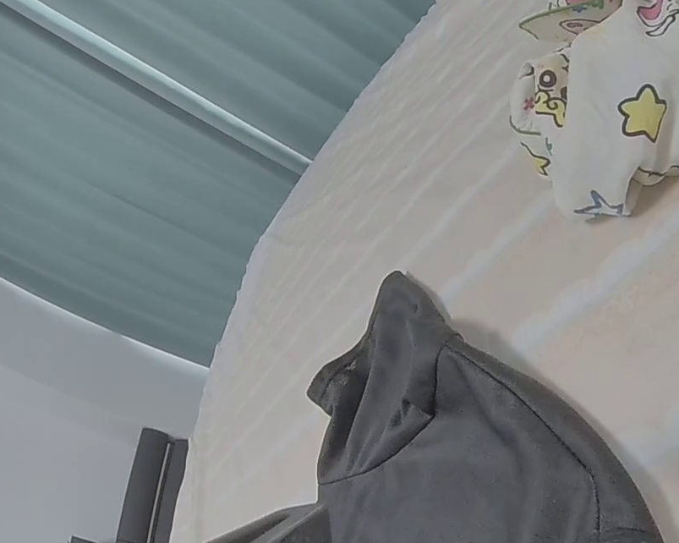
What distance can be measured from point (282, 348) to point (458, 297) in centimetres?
42.8

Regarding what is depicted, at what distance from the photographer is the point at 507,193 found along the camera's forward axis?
0.277m

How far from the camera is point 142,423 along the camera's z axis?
2434 millimetres

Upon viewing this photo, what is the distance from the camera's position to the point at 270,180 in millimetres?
1856

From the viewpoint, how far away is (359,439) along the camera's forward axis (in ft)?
0.995

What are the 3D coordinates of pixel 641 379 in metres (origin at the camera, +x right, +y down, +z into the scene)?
(0.109, 0.041, 0.133)

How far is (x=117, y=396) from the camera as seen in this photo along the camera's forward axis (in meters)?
2.432

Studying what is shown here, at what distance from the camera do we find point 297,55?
4.853 ft

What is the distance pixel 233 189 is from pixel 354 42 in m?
0.794

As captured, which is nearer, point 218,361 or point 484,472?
point 484,472

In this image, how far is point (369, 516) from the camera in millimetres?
255

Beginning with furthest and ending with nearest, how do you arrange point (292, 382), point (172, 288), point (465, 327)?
point (172, 288) > point (292, 382) > point (465, 327)

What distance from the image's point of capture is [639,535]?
100mm

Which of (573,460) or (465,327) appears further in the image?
(465,327)

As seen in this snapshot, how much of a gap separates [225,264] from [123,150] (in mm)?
689

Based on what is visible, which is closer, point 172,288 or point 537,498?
point 537,498

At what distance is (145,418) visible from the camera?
8.041 feet

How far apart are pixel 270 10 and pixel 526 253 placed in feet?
4.832

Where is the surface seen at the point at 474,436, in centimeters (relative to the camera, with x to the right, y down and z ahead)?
(6.1, 8.0, 19.7)

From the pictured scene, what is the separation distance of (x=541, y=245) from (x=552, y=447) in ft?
0.381

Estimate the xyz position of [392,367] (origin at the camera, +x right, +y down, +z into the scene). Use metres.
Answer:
(0.034, 0.065, 0.298)

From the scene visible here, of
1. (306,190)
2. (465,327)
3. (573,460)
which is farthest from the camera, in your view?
(306,190)

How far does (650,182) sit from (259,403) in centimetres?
61.4
